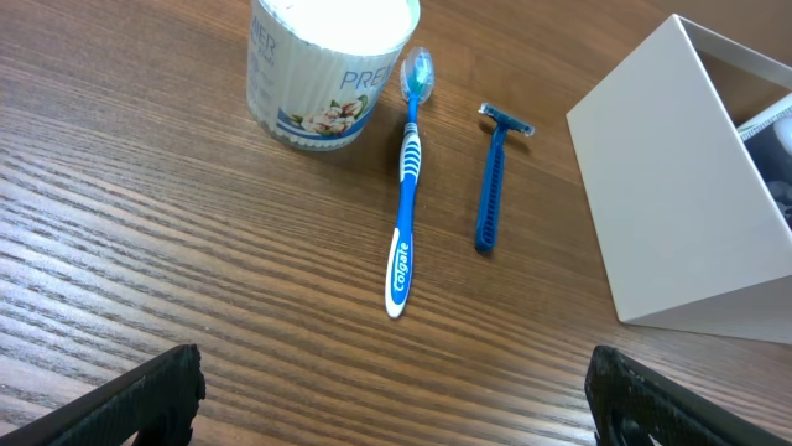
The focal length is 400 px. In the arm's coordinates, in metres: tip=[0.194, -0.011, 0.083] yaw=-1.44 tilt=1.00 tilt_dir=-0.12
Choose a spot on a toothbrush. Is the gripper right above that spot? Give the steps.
Toothbrush: at (416, 66)
Where the gripper would land: (313, 400)
Gap right in the image ≈ 0.043 m
Gap up in the image ≈ 0.207 m
Image right, in the arm's axes = (cos(yaw), sin(yaw)) = (cos(-1.44), sin(-1.44)) = (0.130, -0.991)
Image up, in the arm's axes = (-sin(yaw), cos(yaw)) = (0.991, 0.130)
Move = gap right × image right + gap up × image up = 0.043 × (0.130, -0.991) + 0.207 × (0.991, 0.130) = (0.211, -0.016) m
New position = tip + move = (0.194, -0.011) + (0.211, -0.016) = (0.405, -0.027) m
Distance to move = √(0.211² + (-0.016)²) = 0.212 m
Lined up (within 0.02 m)? 0.212 ≥ 0.02, so no
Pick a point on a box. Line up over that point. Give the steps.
Box: at (694, 233)
Where the gripper would land: (313, 400)
Gap right in the image ≈ 0.189 m
Gap up in the image ≈ 0.086 m
Image right, in the arm's axes = (cos(yaw), sin(yaw)) = (cos(-1.44), sin(-1.44)) = (0.130, -0.991)
Image up, in the arm's axes = (-sin(yaw), cos(yaw)) = (0.991, 0.130)
Move = gap right × image right + gap up × image up = 0.189 × (0.130, -0.991) + 0.086 × (0.991, 0.130) = (0.110, -0.176) m
New position = tip + move = (0.194, -0.011) + (0.110, -0.176) = (0.304, -0.187) m
Distance to move = √(0.110² + (-0.176)²) = 0.208 m
Lined up already (within 0.02 m)? 0.208 ≥ 0.02, so no
